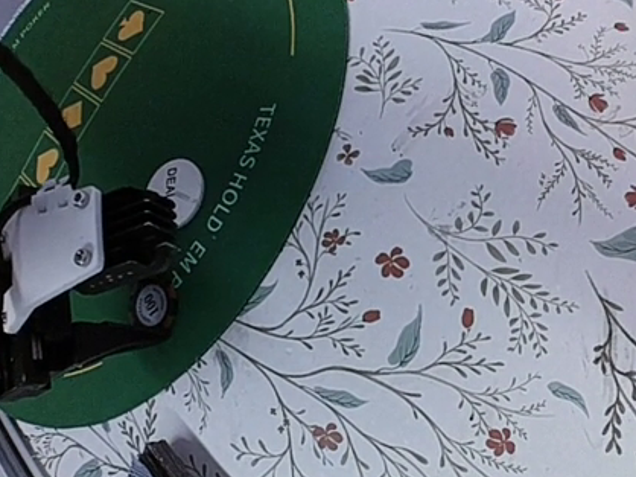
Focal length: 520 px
Nearer to camera: the surface at (25, 220), or the surface at (618, 112)?
(A) the surface at (25, 220)
(B) the surface at (618, 112)

(A) the surface at (25, 220)

Estimate, in the real 3D scene, the distance from the surface at (522, 372) to the surface at (203, 361).
(A) 17.8 centimeters
(B) 35.0 centimeters

(A) 17.8 centimeters

Say how far the surface at (618, 112) is from the surface at (95, 217).
(A) 25.4 centimeters
(B) 42.9 centimeters

(A) 25.4 centimeters

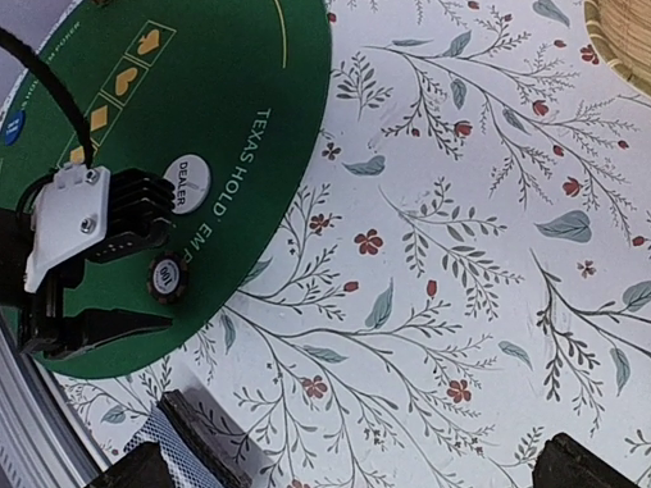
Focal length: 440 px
Nearer to camera: the surface at (1, 182), or the surface at (7, 411)?
(A) the surface at (7, 411)
(B) the surface at (1, 182)

(A) the surface at (7, 411)

Estimate, in the real 3D scene, the distance from the surface at (1, 182) to the surface at (324, 10).
(A) 26.1 centimeters
(B) 73.6 centimeters
(C) 43.8 centimeters
(D) 15.5 centimeters

(C) 43.8 centimeters

Say how far the surface at (611, 290) is from the surface at (122, 251).
(A) 50.4 centimeters
(B) 26.3 centimeters

(B) 26.3 centimeters

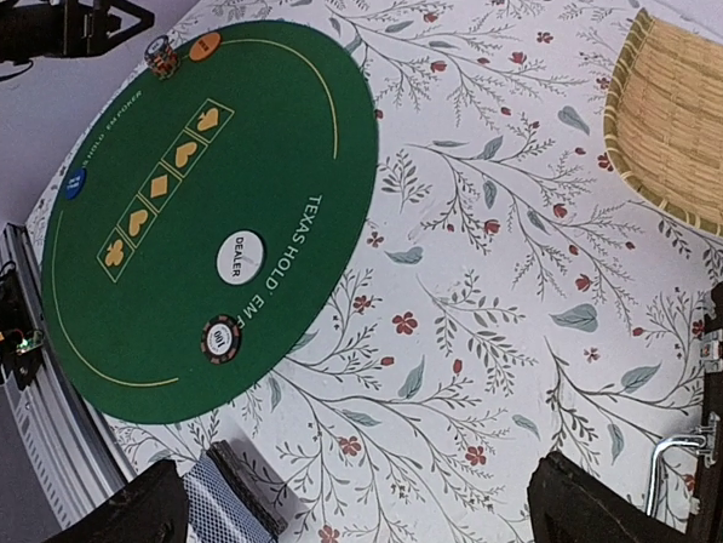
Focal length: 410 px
Nearer to camera: the surface at (116, 230), or the surface at (495, 183)?
(A) the surface at (495, 183)
(B) the surface at (116, 230)

(A) the surface at (495, 183)

Estimate, in the real 3D scene, the distance from the surface at (41, 250) to the surface at (527, 293).
(A) 32.6 centimeters
(B) 9.4 centimeters
(C) 60.8 centimeters
(D) 17.5 centimeters

(C) 60.8 centimeters

Say how far the surface at (415, 384) is from the surface at (495, 183).
(A) 1.6 centimeters
(B) 3.5 centimeters
(C) 15.9 centimeters
(D) 7.5 centimeters

(C) 15.9 centimeters

